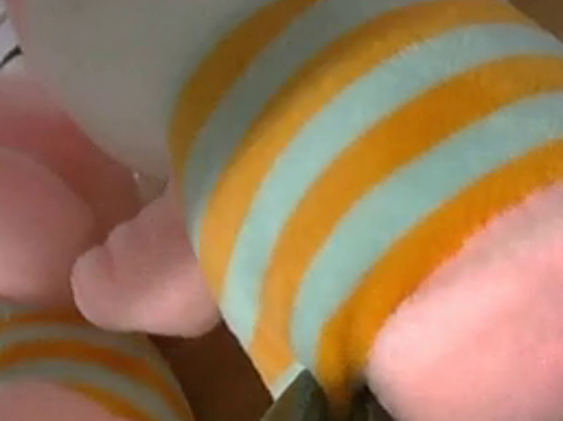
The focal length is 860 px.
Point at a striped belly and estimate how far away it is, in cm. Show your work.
Location: (360, 128)
Edge pixels: (203, 270), (556, 39)
Size in pixels = sqrt((556 - 203)^2 + (270 - 39)^2) = 422 px
Actual size: about 6.5 cm
Depth = focal length * actual size / size in pixels = 860 * 6.5 / 422 = 13.2 cm
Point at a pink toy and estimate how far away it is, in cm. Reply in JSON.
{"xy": [42, 419], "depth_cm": 17.3}
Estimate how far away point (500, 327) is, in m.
0.118
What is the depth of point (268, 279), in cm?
12.8
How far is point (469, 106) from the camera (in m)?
0.119
